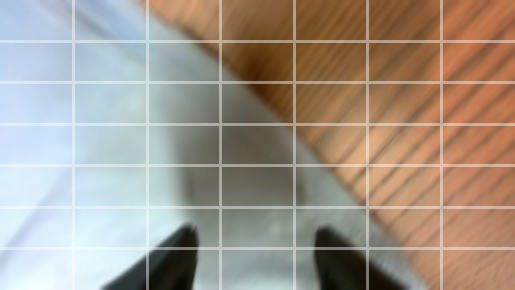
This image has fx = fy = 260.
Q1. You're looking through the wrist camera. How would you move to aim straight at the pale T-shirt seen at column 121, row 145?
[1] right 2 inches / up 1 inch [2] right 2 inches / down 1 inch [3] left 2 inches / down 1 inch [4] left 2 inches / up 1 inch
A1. 4

